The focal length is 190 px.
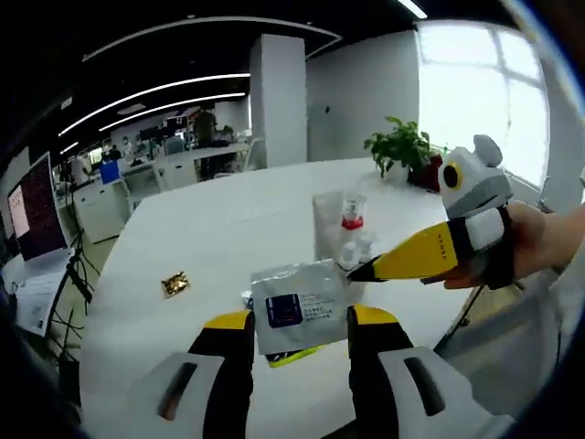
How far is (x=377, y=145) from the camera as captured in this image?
920 mm

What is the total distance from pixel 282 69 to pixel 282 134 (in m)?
1.091

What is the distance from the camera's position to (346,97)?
2666 millimetres

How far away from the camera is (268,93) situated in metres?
2.378

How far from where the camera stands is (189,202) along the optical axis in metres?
0.761

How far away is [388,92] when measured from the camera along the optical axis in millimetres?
2031

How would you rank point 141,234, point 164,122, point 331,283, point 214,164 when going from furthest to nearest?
point 164,122, point 214,164, point 141,234, point 331,283

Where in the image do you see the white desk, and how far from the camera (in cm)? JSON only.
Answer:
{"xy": [228, 219], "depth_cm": 60.5}

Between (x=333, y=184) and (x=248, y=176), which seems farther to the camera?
(x=248, y=176)

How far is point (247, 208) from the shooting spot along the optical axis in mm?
681

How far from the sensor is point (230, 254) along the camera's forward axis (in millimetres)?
450

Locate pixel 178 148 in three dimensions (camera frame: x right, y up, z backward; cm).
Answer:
(-250.9, 149.6, -336.6)

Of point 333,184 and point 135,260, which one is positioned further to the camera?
point 333,184

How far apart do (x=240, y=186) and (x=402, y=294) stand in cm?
82.2

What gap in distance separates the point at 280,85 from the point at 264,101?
0.368m

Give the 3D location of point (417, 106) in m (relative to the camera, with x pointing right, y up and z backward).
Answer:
(1.515, 1.412, -1.775)

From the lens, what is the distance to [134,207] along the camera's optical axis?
57.66 inches

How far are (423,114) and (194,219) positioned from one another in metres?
2.591

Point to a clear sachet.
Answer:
[299,309]
